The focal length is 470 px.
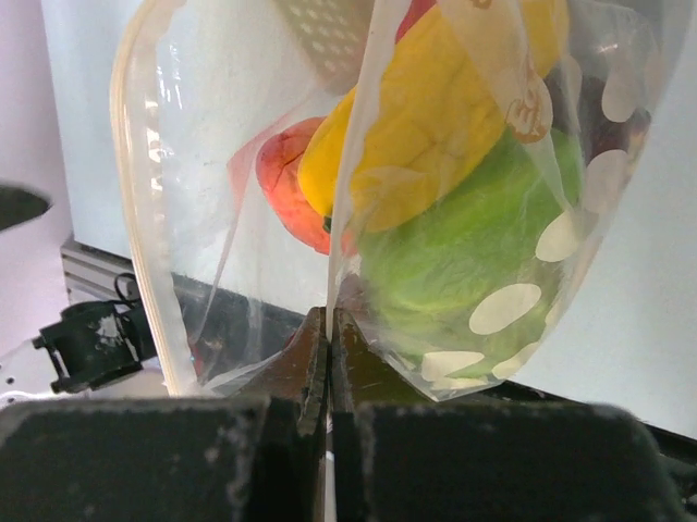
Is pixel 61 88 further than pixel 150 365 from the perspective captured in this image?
Yes

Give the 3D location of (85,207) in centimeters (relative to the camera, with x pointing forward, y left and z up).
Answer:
(66.4, 38.2, 7.8)

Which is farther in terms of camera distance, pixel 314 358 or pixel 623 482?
pixel 314 358

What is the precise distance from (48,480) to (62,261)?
2.764ft

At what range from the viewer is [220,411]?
0.111 feet

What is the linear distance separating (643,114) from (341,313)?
0.223 m

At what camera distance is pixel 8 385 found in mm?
419

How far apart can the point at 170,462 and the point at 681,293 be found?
0.305 m

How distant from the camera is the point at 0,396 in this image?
41.2 centimetres

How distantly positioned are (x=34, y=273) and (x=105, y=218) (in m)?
0.192

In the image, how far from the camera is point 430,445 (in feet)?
0.107

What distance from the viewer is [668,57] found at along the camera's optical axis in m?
0.246

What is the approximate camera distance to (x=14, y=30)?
0.632m

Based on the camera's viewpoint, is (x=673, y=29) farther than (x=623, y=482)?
Yes

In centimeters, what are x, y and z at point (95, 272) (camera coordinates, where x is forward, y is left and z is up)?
(68.0, 37.7, -1.7)

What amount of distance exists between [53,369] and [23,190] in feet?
1.171

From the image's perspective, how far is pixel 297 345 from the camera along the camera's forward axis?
0.107 metres

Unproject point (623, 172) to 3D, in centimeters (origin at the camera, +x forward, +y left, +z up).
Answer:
(26.4, -15.3, 4.9)

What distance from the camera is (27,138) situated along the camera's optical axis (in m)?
0.668

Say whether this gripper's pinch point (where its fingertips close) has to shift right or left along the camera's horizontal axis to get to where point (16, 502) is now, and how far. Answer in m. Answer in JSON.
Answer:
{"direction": "left", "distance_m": 0.016}

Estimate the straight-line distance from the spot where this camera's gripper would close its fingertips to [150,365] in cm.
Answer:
44.5

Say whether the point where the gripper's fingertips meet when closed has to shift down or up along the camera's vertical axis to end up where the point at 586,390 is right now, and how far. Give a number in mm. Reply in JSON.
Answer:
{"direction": "down", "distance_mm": 66}

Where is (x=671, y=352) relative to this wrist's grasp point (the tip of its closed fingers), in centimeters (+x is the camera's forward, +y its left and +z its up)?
(12.4, -19.1, -3.5)

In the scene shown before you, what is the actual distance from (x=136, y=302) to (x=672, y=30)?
55.8 cm

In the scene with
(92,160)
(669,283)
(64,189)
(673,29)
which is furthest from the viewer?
(64,189)

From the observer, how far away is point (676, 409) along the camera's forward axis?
27.8 cm

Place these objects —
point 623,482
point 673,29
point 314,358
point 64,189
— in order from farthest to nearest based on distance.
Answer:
point 64,189, point 673,29, point 314,358, point 623,482
